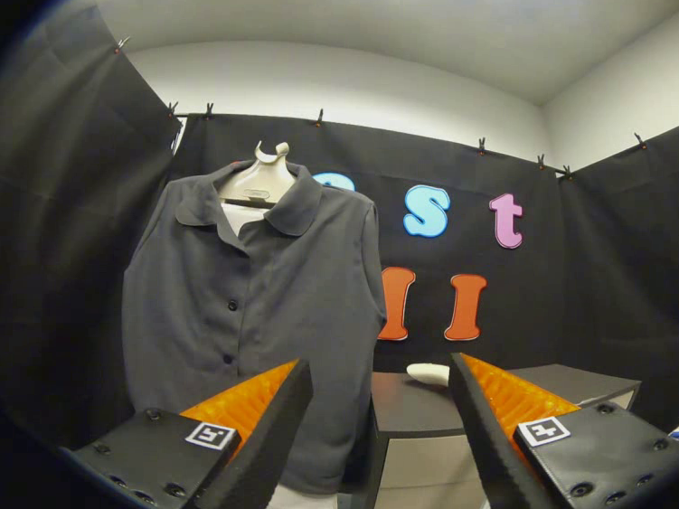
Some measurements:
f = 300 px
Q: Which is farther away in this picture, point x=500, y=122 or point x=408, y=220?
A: point x=500, y=122
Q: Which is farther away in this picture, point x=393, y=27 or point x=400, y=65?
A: point x=400, y=65
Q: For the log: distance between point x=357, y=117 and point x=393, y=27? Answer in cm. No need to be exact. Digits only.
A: 109
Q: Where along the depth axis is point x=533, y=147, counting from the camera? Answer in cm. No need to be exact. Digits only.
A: 213
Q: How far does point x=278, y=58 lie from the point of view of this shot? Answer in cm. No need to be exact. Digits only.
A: 203
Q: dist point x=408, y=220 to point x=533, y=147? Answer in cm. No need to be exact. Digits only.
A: 196
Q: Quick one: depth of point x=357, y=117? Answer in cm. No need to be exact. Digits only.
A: 199
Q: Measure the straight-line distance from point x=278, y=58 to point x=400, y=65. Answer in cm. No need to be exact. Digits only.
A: 112
